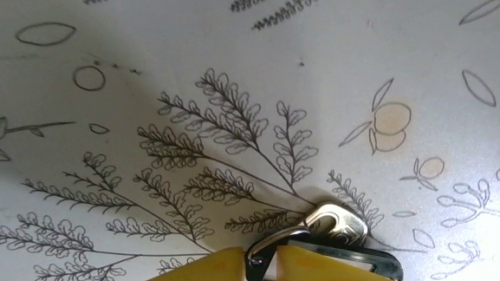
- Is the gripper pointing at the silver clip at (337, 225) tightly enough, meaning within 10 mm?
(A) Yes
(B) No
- (B) No
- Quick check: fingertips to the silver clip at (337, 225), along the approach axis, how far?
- 5 mm.
